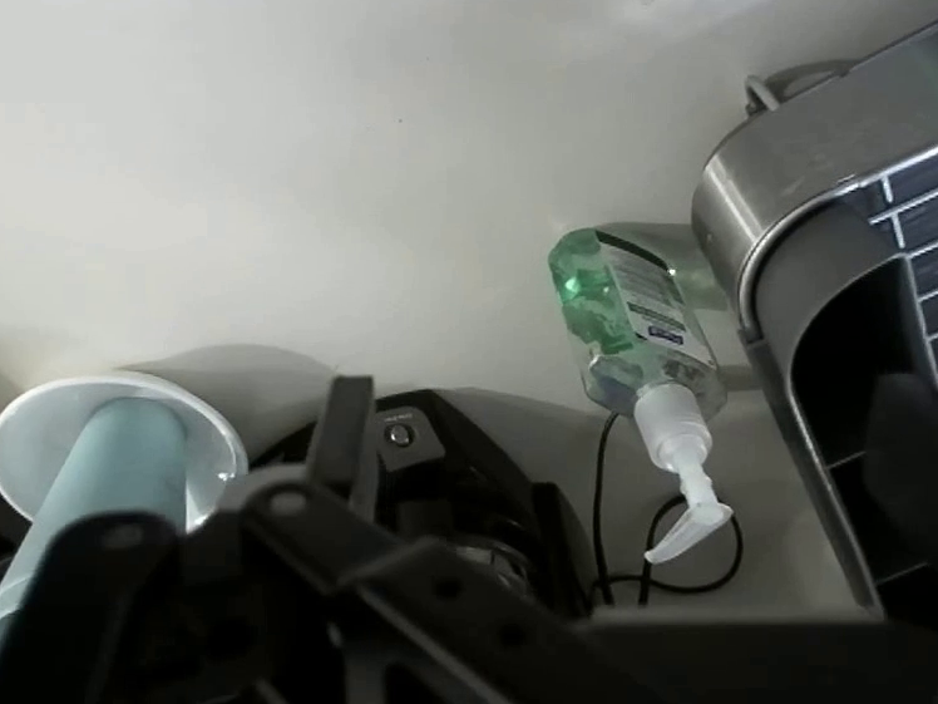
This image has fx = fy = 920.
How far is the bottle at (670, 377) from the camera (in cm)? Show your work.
True size: about 5.7 cm
Edge pixels: (598, 403), (714, 362)
Size in pixels = sqrt((714 - 598)^2 + (403 - 362)^2) = 123 px
Distance from the camera = focal length * true size / size in pixels = 920 * 5.7 / 123 = 42.6 cm
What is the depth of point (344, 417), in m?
0.14
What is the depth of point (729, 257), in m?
0.37
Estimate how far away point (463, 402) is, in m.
0.55
